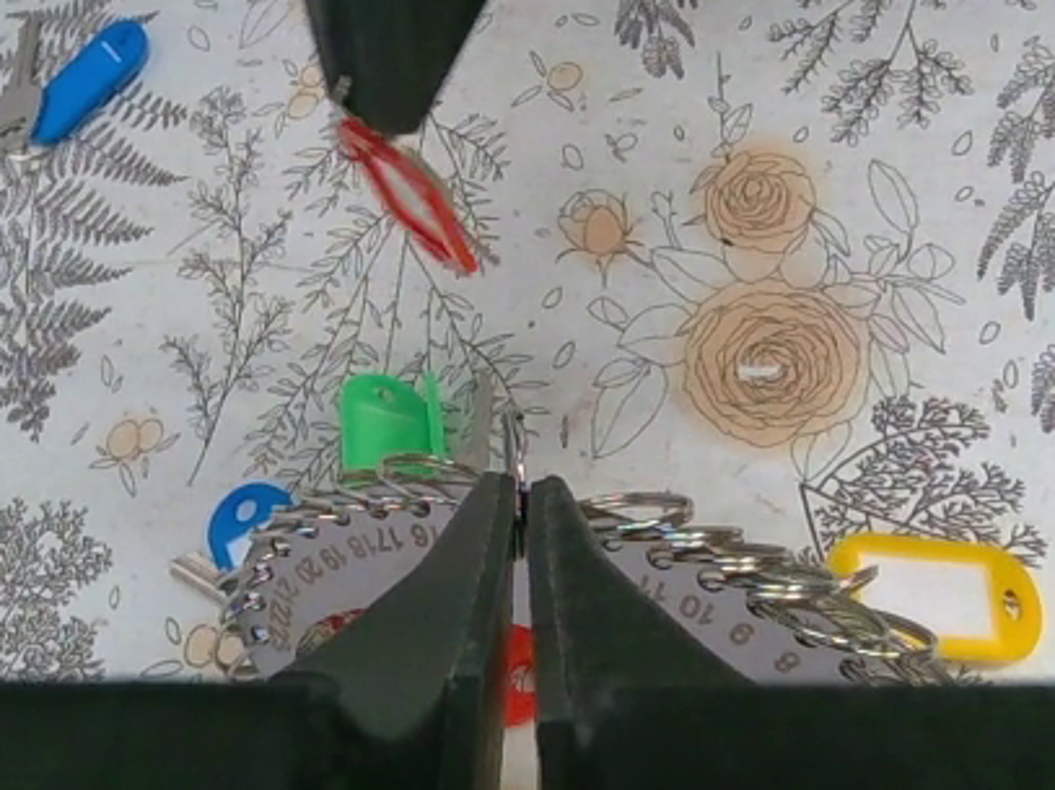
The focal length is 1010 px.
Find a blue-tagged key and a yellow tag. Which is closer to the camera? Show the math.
Blue-tagged key: at (117, 50), depth ≈ 30.6 cm
Yellow tag: at (970, 594), depth ≈ 18.9 cm
Compare the depths: 18.9 < 30.6
Answer: yellow tag
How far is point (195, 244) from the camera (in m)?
0.277
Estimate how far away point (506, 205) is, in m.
0.256
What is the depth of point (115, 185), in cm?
29.2
